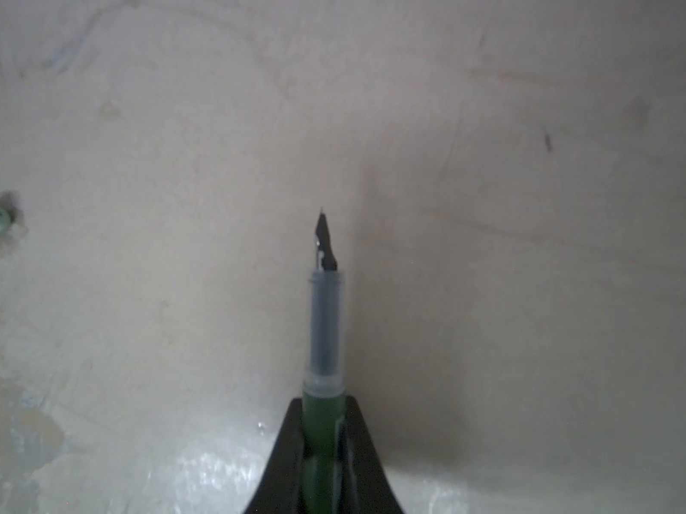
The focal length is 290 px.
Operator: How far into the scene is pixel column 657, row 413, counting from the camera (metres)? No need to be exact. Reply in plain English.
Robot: From the lens, pixel column 657, row 413 is about 0.09 m away.
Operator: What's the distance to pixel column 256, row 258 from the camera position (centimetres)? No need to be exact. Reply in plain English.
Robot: The distance from the camera to pixel column 256, row 258 is 10 cm.
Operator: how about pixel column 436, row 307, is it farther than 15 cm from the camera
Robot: no
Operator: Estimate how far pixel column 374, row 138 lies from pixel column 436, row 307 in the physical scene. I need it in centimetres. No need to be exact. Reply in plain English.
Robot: The vector from pixel column 436, row 307 to pixel column 374, row 138 has a length of 6 cm.
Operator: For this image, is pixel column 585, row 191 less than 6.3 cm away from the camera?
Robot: no
